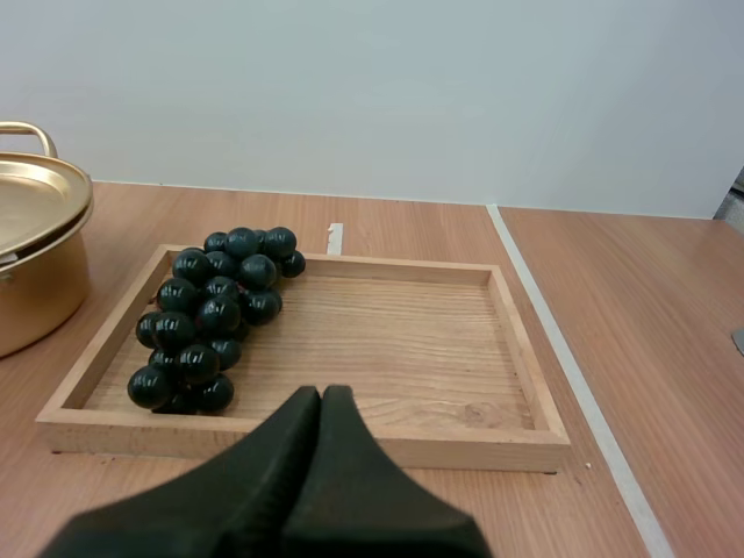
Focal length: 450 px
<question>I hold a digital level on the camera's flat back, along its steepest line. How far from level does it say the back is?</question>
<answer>54°</answer>
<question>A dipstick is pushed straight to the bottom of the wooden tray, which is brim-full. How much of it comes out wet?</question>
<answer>15 millimeters</answer>
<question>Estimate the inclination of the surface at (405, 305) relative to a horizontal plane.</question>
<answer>1°</answer>
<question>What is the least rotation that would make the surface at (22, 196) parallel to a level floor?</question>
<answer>5°</answer>
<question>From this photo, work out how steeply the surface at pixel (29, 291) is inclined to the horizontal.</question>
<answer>75°</answer>
